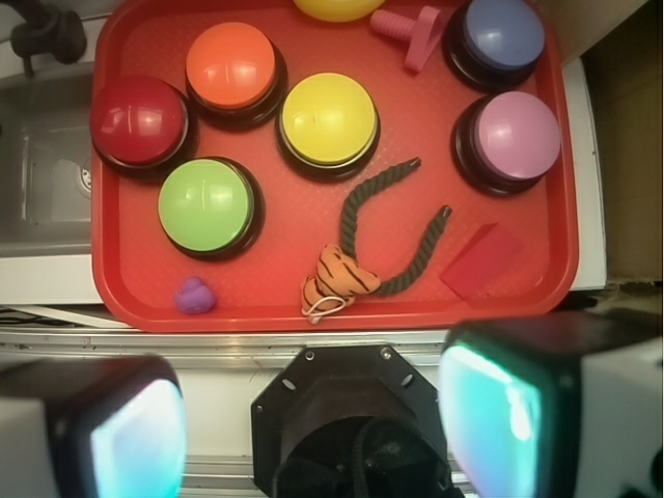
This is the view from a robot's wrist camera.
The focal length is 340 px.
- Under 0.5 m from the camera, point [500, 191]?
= yep
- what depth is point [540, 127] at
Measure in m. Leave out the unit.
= 0.263
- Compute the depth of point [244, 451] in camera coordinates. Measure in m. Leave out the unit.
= 0.289
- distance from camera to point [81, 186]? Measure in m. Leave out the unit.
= 0.298
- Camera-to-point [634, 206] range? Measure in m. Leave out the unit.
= 0.277
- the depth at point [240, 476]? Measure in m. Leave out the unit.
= 0.286
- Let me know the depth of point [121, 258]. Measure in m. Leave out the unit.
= 0.297
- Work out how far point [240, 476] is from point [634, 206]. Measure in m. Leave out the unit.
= 0.420
